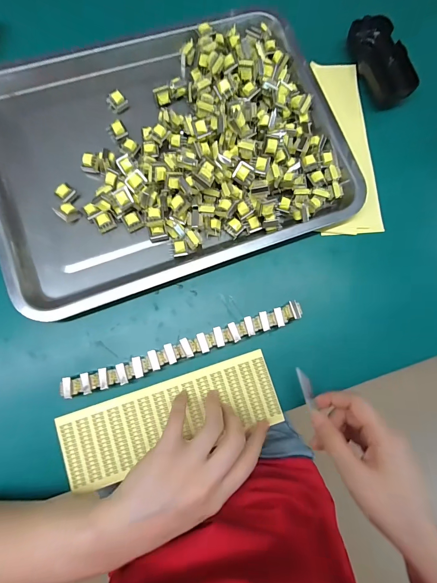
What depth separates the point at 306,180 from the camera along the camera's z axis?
0.343 metres

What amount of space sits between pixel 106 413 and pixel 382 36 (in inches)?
21.55

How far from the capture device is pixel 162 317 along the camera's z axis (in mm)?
324

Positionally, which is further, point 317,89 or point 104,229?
point 317,89

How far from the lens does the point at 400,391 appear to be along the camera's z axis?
2.125 feet

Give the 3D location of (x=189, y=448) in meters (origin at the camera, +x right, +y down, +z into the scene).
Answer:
(-0.024, 0.132, 0.257)

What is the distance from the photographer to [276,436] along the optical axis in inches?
19.14

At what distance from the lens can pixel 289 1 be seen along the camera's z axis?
100.7 cm

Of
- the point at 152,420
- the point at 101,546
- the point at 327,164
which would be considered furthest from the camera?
the point at 327,164

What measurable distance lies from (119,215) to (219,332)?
164 millimetres

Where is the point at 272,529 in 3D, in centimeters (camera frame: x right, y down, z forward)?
(5.9, 25.7, 33.0)

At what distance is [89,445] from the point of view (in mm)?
298

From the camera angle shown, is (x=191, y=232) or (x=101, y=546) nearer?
(x=101, y=546)

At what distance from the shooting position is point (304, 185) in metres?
0.338

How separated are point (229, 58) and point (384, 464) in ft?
1.393

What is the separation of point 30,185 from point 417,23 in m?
1.069

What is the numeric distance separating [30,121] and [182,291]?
25.5 centimetres

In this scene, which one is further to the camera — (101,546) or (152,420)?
(152,420)

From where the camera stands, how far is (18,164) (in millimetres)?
330

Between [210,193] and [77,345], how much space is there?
0.695 ft

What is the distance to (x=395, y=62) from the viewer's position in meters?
0.374

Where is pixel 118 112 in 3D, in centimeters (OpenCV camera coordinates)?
(-11.6, -20.9, 35.5)

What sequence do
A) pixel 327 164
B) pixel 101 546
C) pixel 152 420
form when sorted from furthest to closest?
pixel 327 164
pixel 152 420
pixel 101 546
